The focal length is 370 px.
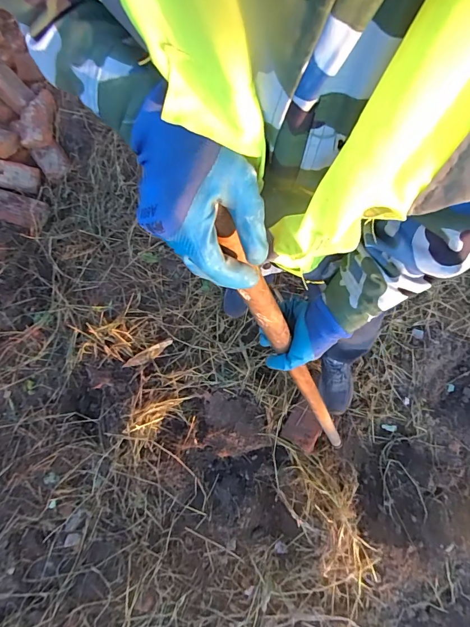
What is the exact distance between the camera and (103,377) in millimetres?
1277

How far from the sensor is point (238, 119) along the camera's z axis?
238 mm

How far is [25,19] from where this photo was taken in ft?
0.911

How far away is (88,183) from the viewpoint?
1.505 m

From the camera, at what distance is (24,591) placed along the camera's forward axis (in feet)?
3.849

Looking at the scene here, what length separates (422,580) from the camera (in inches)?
46.87

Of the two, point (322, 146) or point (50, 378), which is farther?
point (50, 378)

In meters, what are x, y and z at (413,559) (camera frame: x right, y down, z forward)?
(0.575, 0.794, 1.186)

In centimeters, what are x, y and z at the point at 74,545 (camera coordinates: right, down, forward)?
(-54.0, 78.2, 124.2)

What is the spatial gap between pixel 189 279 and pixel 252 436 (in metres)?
0.578

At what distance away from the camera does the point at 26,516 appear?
1.227 metres

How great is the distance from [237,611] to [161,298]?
3.475ft

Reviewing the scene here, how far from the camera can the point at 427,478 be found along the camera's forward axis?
49.07 inches

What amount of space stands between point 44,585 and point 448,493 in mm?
1355

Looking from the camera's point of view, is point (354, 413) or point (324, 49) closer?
point (324, 49)

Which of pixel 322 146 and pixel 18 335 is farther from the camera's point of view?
pixel 18 335

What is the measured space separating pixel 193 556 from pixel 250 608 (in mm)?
239

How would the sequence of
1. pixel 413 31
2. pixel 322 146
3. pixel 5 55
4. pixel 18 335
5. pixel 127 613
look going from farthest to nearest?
pixel 5 55 → pixel 18 335 → pixel 127 613 → pixel 322 146 → pixel 413 31

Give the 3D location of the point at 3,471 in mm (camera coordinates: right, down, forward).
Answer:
(-790, 538, 1254)

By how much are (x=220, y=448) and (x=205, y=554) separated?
37.0 cm

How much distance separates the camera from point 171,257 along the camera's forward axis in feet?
4.376

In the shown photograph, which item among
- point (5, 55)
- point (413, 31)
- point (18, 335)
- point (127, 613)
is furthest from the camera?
point (5, 55)

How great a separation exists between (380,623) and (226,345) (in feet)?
3.391
